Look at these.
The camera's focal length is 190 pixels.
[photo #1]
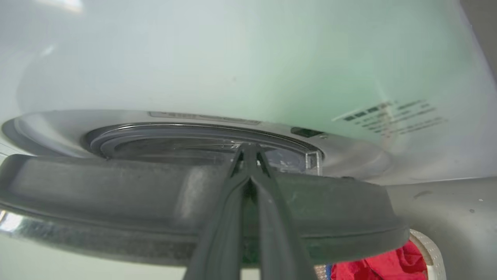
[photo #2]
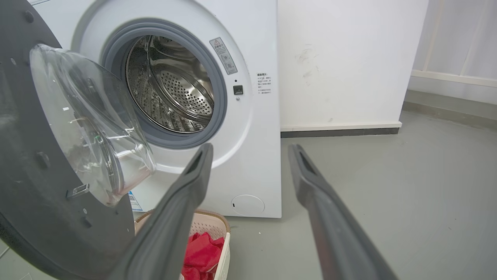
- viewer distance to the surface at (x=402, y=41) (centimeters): 86.5
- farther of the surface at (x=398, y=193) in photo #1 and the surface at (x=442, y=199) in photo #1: surface at (x=398, y=193) in photo #1
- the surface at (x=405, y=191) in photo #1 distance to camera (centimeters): 47.4
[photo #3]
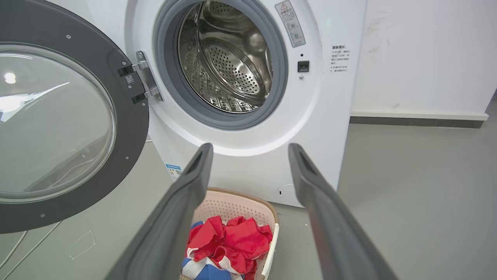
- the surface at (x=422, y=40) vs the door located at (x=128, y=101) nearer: door located at (x=128, y=101)
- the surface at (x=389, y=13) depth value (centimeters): 72.2
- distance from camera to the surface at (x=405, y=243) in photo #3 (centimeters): 52.7
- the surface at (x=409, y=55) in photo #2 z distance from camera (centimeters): 89.1
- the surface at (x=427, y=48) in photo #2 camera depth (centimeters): 129.4
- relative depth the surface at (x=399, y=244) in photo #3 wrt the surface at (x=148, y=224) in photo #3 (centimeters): 46.4
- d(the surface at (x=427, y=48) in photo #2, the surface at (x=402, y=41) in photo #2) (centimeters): 72.4
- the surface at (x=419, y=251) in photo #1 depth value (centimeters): 34.2
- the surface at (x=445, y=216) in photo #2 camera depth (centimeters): 62.7
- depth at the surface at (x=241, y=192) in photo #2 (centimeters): 62.5
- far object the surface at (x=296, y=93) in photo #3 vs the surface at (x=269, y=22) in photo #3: surface at (x=296, y=93) in photo #3
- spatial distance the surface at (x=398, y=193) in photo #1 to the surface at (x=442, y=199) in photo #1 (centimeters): 8.9
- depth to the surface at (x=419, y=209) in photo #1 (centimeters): 44.9
